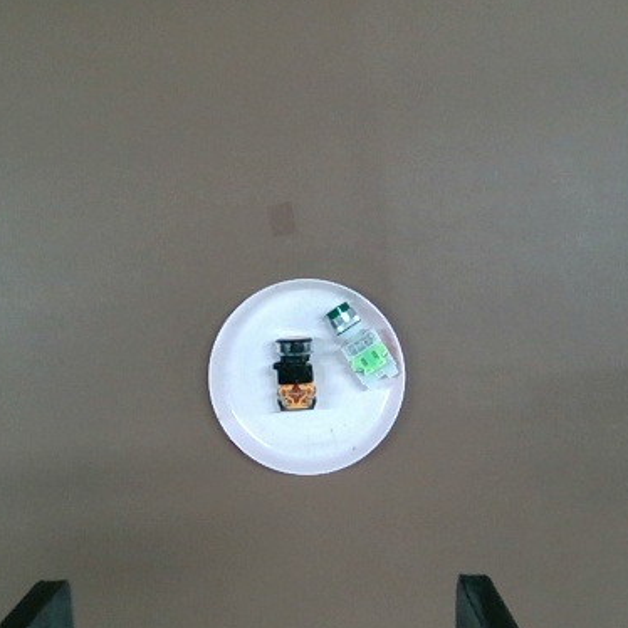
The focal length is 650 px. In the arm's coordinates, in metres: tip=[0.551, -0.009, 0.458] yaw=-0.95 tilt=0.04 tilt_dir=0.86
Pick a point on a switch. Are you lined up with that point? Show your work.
Switch: pixel (299, 378)
Where the gripper would land: (303, 391)
Error right in the image ≈ -0.003 m
Error up in the image ≈ 0.011 m
Image right, in the arm's axes = (cos(yaw), sin(yaw)) = (cos(-0.95), sin(-0.95)) = (0.582, -0.813)
Image up, in the arm's axes = (-sin(yaw), cos(yaw)) = (0.813, 0.582)
Move = error right · image right + error up · image up = -0.003 · (0.582, -0.813) + 0.011 · (0.813, 0.582) = (0.007, 0.009) m
New position = tip + move = (0.551, -0.009) + (0.007, 0.009) = (0.558, 0.000) m
Length of the move = √(0.007² + 0.009²) = 0.011 m
Lined up (within 0.02 m)? 0.011 < 0.02, so yes
